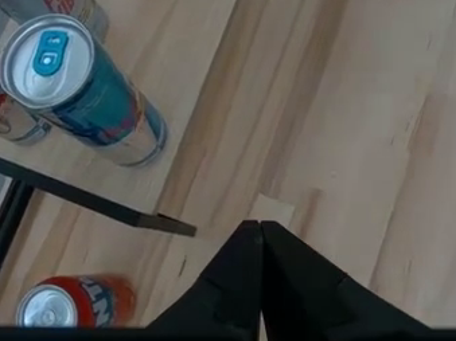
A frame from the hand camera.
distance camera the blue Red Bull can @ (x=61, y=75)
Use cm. 21.4 cm
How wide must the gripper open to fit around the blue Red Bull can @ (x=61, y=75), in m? 0.043 m
